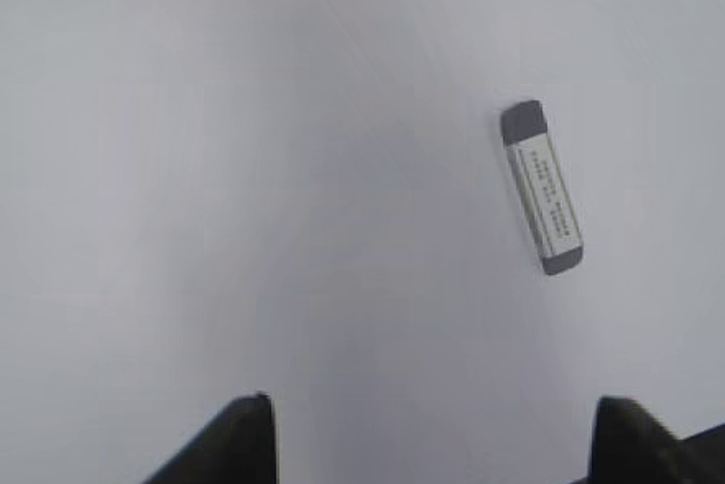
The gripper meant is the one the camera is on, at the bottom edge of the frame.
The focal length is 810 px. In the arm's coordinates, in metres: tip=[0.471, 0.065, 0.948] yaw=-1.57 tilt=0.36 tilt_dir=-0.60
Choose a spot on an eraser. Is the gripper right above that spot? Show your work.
Eraser: at (525, 132)
Where the gripper would land: (325, 302)
Offset right in the image ≈ 0.070 m
Offset up in the image ≈ 0.061 m
Image right, in the arm's axes = (cos(yaw), sin(yaw)) = (cos(-1.57), sin(-1.57)) = (0.001, -1.000)
Image up, in the arm's axes = (-sin(yaw), cos(yaw)) = (1.000, 0.001)
Move = offset right × image right + offset up × image up = 0.070 × (0.001, -1.000) + 0.061 × (1.000, 0.001) = (0.061, -0.070) m
New position = tip + move = (0.471, 0.065) + (0.061, -0.070) = (0.532, -0.005) m
Length of the move = √(0.061² + (-0.070)²) = 0.093 m
Lined up (within 0.02 m)? 0.093 ≥ 0.02, so no
